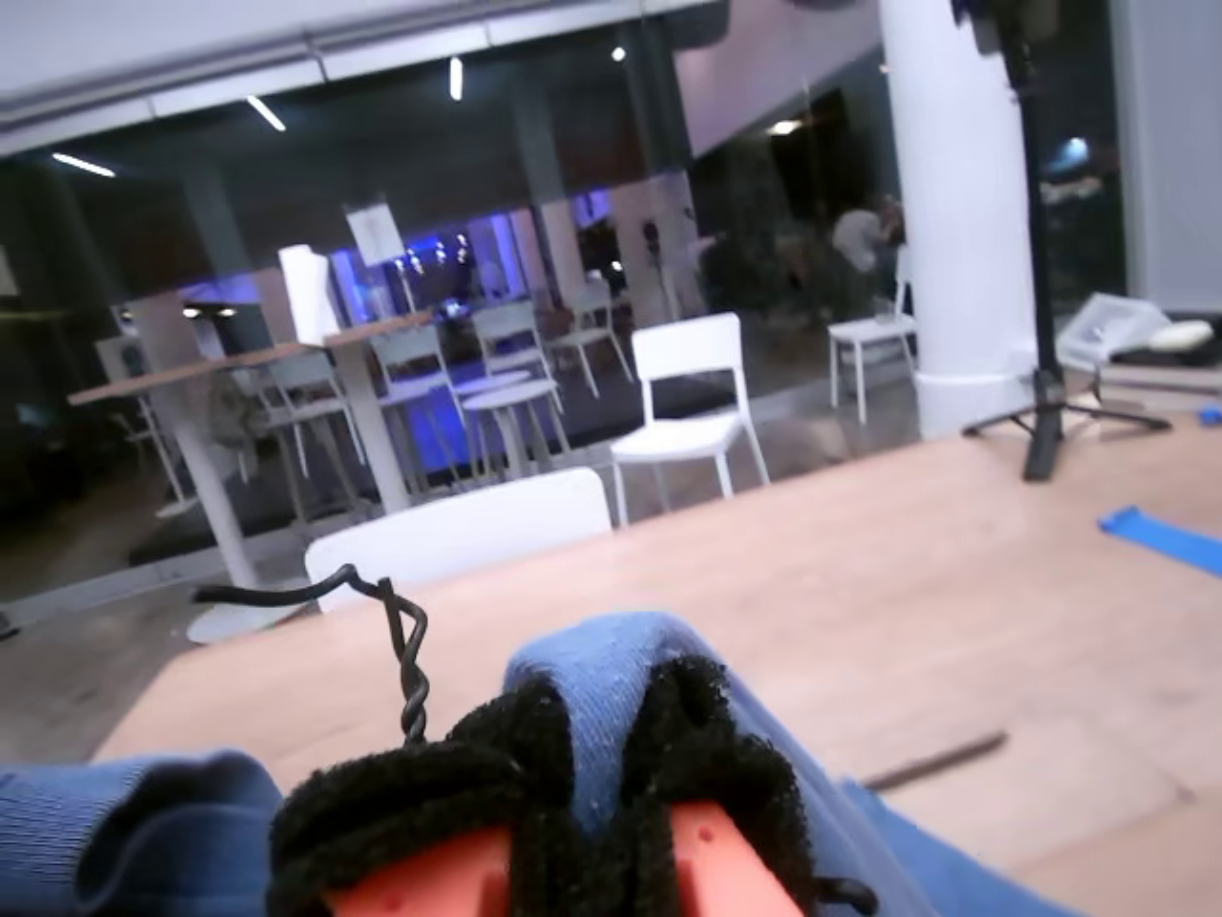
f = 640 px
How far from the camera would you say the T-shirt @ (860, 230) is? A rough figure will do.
~372 cm
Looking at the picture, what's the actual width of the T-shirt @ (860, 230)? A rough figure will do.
~27 cm
